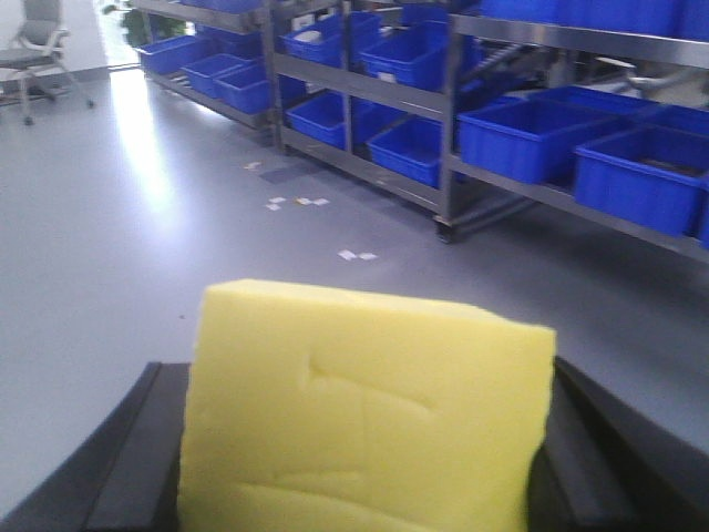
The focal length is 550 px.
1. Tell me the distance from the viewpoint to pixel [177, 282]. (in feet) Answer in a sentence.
The range from the camera to pixel [177, 282] is 7 ft.
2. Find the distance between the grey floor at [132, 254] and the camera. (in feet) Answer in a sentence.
The depth of the grey floor at [132, 254] is 7 ft.
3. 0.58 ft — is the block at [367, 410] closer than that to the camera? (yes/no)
Yes
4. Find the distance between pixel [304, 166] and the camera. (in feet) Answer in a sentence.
The camera's distance to pixel [304, 166] comes out to 10 ft.
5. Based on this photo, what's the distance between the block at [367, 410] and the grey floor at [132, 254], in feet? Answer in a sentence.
distance from the block at [367, 410] to the grey floor at [132, 254] is roughly 8 ft
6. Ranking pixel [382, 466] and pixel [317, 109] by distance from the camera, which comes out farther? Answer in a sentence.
Between pixel [317, 109] and pixel [382, 466], the one that lies farther from the camera is pixel [317, 109].
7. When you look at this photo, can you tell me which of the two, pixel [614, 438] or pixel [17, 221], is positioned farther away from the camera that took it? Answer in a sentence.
Of pixel [614, 438] and pixel [17, 221], the one with the larger depth is pixel [17, 221].
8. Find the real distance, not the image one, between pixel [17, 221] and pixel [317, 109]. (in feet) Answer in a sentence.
A straight line from pixel [17, 221] to pixel [317, 109] would be 5 ft long.
